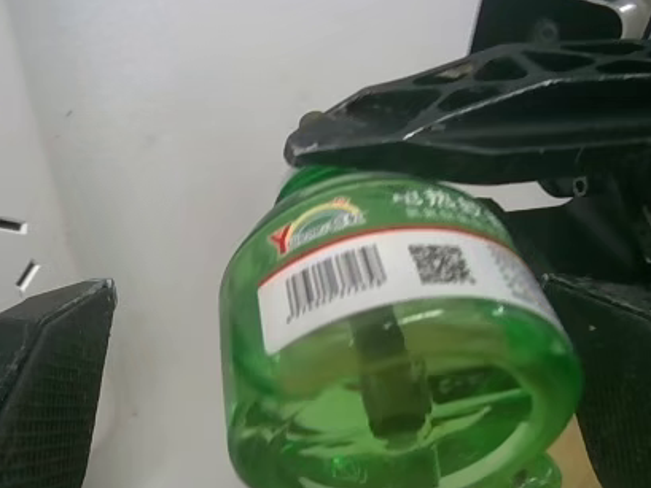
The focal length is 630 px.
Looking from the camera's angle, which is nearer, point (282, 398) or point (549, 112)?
point (282, 398)

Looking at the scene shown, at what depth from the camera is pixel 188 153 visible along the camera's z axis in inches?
9.56

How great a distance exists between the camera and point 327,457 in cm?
8.3

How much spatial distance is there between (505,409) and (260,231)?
0.041m

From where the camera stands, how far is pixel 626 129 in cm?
10.9

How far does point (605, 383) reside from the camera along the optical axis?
3.22 inches

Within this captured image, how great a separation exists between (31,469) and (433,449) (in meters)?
0.051

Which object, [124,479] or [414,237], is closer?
[414,237]

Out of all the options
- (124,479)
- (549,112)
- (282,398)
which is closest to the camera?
(282,398)

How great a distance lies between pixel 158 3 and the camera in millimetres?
218

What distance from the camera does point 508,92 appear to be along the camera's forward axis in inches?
4.00

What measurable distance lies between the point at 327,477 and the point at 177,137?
0.583 ft

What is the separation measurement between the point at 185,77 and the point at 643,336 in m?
0.197

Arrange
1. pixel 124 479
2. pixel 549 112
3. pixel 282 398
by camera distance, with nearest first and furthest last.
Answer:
pixel 282 398 → pixel 549 112 → pixel 124 479

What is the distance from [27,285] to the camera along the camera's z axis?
15.7cm

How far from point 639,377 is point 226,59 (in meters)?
0.210

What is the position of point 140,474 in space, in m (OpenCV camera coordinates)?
(-0.080, 0.100, 0.265)

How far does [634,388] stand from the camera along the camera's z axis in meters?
0.076

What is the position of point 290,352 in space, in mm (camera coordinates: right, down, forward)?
(-4, 13, 74)

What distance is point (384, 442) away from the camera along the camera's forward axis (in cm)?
8.3

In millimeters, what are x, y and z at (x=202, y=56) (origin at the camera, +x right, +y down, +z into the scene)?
(-47, -73, 240)

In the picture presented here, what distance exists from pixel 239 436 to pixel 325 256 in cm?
2.6
